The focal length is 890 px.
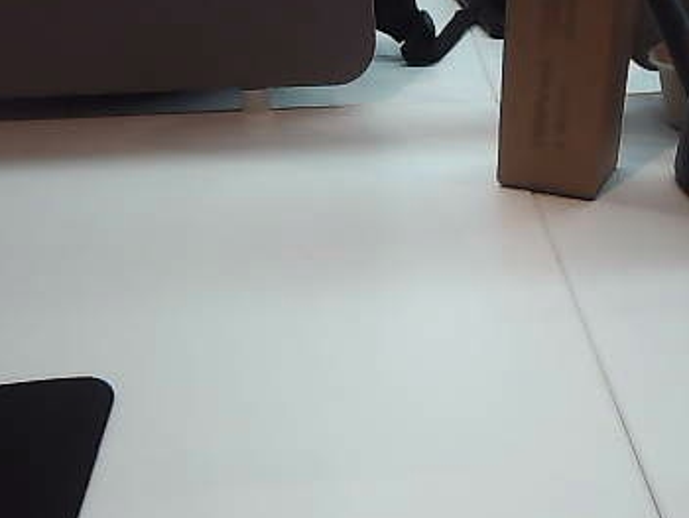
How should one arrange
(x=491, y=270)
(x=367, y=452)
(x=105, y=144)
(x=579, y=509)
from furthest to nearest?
(x=105, y=144) → (x=491, y=270) → (x=367, y=452) → (x=579, y=509)

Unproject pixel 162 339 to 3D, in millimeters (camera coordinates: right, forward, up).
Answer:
(-88, 447, -40)

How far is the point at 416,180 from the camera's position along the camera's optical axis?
613mm

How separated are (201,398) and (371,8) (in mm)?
417

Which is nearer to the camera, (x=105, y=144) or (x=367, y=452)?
(x=367, y=452)

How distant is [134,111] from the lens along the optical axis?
787 millimetres

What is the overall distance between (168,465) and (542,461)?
0.483ft

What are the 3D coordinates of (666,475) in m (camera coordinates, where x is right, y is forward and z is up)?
(0.122, 0.324, -0.082)

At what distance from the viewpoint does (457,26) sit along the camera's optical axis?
944mm

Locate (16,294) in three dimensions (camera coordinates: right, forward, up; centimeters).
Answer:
(-17.3, 50.2, -2.0)

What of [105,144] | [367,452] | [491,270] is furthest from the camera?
[105,144]

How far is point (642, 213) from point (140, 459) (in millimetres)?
335

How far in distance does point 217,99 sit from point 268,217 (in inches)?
10.28

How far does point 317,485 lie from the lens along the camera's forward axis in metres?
0.339

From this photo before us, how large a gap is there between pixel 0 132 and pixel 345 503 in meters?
0.533

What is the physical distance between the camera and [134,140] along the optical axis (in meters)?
0.718

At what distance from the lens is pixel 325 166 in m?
0.647

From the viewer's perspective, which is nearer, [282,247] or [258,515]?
[258,515]

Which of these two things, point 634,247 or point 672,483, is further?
point 634,247

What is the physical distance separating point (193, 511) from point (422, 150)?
39.0cm

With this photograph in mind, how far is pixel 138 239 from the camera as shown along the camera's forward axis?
0.555 meters

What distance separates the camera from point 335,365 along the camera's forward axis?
41.4cm

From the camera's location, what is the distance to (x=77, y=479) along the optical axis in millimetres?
352
